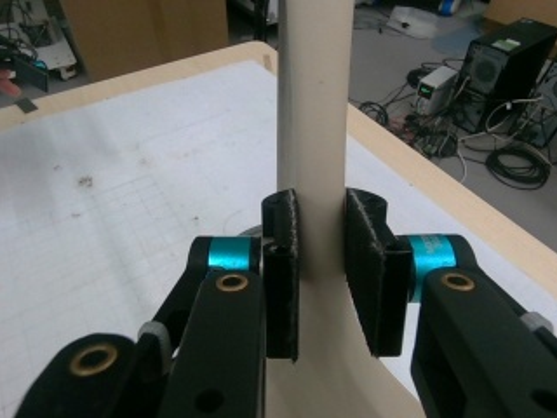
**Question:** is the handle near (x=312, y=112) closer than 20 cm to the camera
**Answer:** Yes.

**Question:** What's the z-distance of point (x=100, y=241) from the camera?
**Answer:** Estimated at 40.3 cm.

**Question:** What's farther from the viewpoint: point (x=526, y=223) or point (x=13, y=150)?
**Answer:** Point (x=526, y=223) is the farther one.

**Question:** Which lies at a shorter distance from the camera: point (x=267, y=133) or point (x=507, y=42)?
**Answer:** Point (x=267, y=133) is closer.

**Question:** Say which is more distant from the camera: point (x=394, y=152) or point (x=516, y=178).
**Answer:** Point (x=516, y=178) is deeper.

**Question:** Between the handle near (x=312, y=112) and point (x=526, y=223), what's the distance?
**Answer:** Estimated: 146.8 cm.

